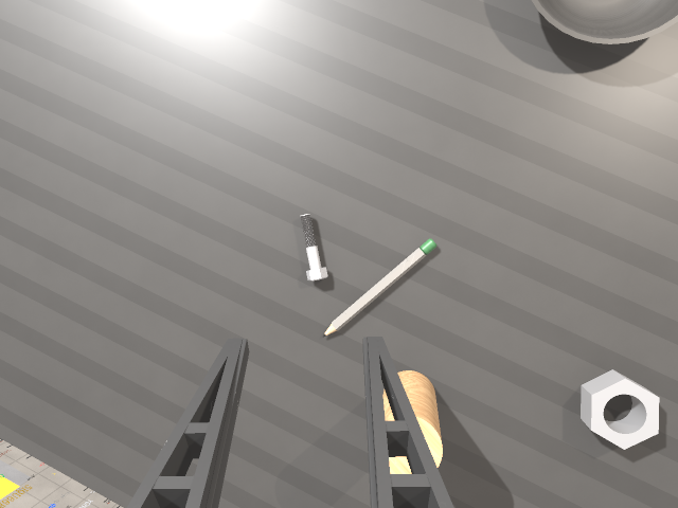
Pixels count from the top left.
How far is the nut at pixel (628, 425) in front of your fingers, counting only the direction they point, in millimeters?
The nut at pixel (628, 425) is 111 millimeters ahead.

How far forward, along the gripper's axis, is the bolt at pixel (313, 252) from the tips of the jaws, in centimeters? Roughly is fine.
Approximately 19 centimeters.

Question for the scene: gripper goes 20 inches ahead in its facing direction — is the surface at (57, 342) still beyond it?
nope

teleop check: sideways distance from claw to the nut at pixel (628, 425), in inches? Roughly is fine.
Best guess: 7 inches right.

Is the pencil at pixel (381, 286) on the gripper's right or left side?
Right!

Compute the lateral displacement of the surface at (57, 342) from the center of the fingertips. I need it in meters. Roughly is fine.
Should be 0.21 meters left.

